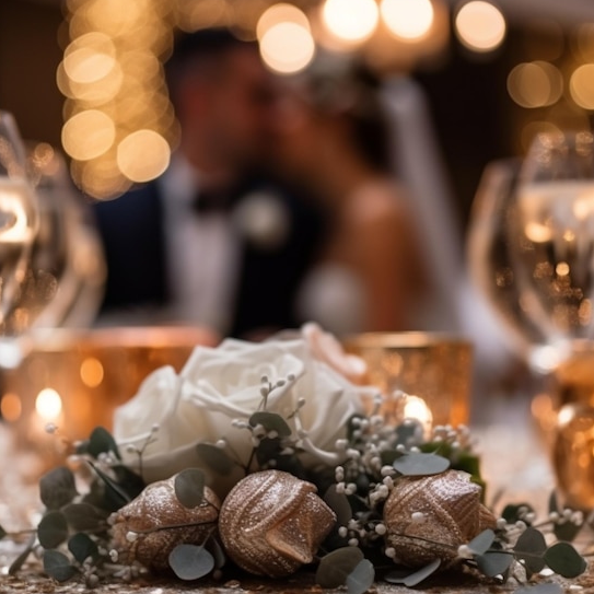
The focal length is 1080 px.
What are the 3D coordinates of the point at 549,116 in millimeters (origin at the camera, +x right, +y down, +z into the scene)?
(1273, -909, 5458)

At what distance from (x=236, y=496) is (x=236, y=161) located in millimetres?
2433

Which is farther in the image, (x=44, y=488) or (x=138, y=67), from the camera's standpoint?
(x=138, y=67)

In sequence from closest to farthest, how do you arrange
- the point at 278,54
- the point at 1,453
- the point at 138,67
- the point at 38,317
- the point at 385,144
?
the point at 38,317, the point at 1,453, the point at 385,144, the point at 278,54, the point at 138,67

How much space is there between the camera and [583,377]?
83 cm

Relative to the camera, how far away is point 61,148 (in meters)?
5.68

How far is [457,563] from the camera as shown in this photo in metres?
0.56

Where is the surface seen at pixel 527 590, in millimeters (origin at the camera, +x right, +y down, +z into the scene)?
(106, 135, 494)

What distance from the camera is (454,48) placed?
5636mm

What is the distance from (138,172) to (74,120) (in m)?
0.52

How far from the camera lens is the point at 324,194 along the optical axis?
3.18 m

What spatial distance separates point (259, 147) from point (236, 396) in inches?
95.3

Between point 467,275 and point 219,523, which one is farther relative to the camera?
point 467,275

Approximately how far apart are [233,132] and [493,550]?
248 centimetres

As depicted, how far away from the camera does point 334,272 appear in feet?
9.83

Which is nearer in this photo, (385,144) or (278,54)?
(385,144)

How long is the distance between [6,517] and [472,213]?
4.95 meters

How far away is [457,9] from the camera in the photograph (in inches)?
174

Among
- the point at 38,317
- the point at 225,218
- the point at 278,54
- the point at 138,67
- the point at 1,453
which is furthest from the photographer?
the point at 138,67

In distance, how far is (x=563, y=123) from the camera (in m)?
5.45

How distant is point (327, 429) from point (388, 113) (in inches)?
116

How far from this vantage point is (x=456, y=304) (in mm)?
3094

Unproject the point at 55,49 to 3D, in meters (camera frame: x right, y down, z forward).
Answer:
(-1.27, -1.30, 5.67)
